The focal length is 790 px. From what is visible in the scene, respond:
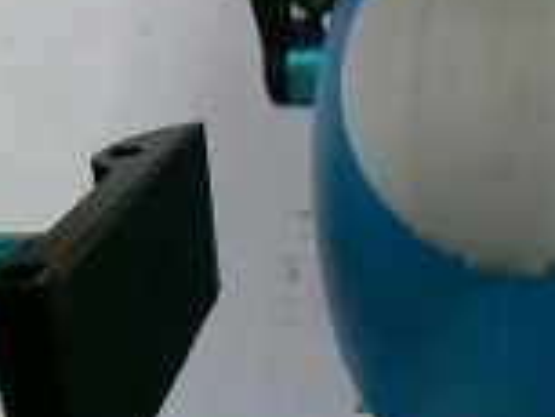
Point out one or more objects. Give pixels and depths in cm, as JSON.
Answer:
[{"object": "cap", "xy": [520, 74], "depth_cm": 7.7}]

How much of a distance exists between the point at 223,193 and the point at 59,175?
89 mm

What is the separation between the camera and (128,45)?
0.442 meters

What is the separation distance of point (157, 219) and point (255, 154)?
1.081ft

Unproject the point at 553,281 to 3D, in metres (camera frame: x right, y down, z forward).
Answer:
(0.031, 0.008, 0.086)

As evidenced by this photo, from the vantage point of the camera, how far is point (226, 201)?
0.427 meters

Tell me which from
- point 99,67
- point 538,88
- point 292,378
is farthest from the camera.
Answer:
point 99,67

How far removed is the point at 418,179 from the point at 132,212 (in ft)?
0.101

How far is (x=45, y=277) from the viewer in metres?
0.074

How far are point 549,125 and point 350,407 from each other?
1.152ft

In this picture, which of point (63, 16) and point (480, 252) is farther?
point (63, 16)

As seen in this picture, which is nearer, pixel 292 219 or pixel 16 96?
pixel 292 219

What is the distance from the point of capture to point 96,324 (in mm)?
82

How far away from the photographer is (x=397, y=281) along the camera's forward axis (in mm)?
94

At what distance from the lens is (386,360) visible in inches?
4.05

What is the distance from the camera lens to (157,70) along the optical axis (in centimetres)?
43.8

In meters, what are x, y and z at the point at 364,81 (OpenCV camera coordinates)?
(0.010, -0.014, 0.085)

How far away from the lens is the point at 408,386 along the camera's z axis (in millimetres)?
103
